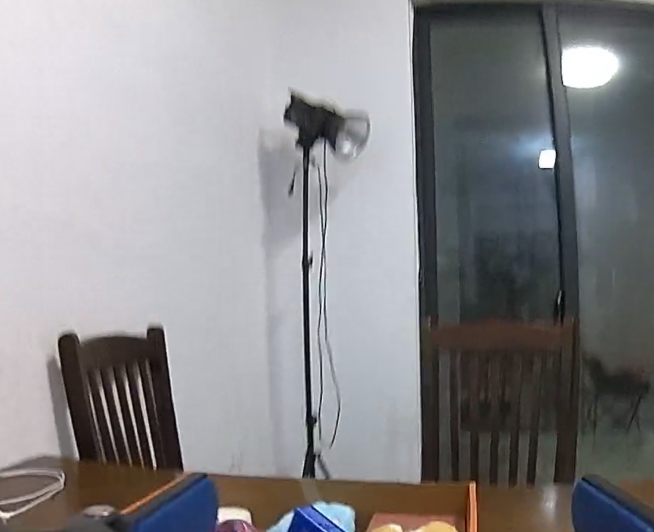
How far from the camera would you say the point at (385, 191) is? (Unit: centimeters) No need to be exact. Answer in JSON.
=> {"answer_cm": 210}
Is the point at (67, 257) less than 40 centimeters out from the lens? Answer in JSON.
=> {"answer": false}
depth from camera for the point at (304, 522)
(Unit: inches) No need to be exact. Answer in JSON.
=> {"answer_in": 17}
